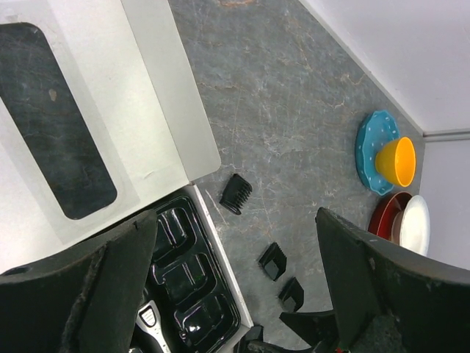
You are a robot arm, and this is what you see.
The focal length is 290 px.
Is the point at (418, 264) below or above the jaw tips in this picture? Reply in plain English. The point at (418, 264) appears below the jaw tips in the picture.
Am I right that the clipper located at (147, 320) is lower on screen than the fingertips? Yes.
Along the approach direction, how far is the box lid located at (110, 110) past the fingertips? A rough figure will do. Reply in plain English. The gripper's remaining advance to be level with the box lid located at (110, 110) is 0.13 meters.
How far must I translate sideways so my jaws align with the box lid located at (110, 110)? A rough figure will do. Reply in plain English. Relative to the jaws, the side-to-side position of the box lid located at (110, 110) is 0.11 meters left.
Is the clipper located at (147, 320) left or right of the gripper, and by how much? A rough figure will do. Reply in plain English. The left/right displacement of the clipper located at (147, 320) relative to the tool tip is 0.09 meters left.
